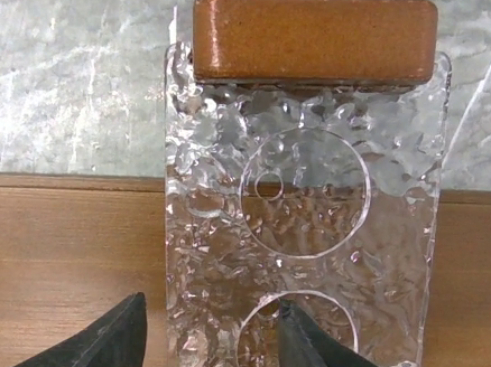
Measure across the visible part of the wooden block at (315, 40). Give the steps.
Physical size ~ 5.7 cm
Endpoints: (194, 37), (434, 43)
Size in pixels = sqrt((434 - 194)**2 + (43 - 37)**2) = 240 px
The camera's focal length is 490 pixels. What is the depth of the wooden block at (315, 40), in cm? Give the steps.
Depth = focal length * physical size / size in pixels = 490 * 5.7 / 240 = 11.6 cm
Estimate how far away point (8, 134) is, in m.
0.203
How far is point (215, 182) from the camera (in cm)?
12.9
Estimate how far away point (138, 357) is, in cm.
13.7
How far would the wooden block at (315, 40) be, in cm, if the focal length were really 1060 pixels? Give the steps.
Depth = focal length * physical size / size in pixels = 1060 * 5.7 / 240 = 25.2 cm
